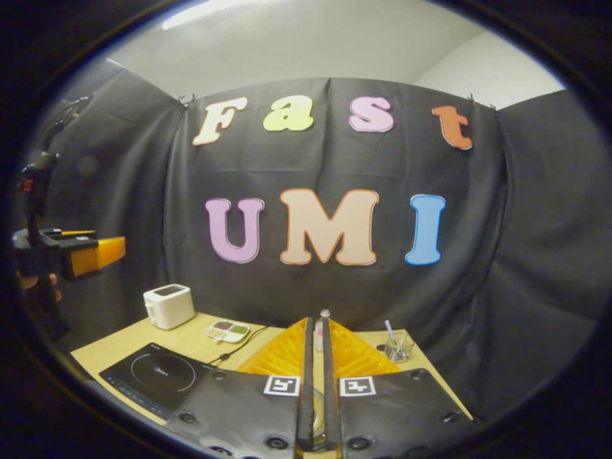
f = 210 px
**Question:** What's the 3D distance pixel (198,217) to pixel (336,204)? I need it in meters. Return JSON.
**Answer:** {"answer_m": 0.634}

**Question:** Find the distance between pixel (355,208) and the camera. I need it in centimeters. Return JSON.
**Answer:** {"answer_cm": 76.1}

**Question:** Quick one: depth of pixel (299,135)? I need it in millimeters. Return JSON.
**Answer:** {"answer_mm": 780}

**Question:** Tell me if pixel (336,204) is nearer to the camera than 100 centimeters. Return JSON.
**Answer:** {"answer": true}

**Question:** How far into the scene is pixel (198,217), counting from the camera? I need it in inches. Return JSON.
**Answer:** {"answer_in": 34.6}

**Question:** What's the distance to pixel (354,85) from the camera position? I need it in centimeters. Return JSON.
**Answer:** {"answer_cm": 74.5}

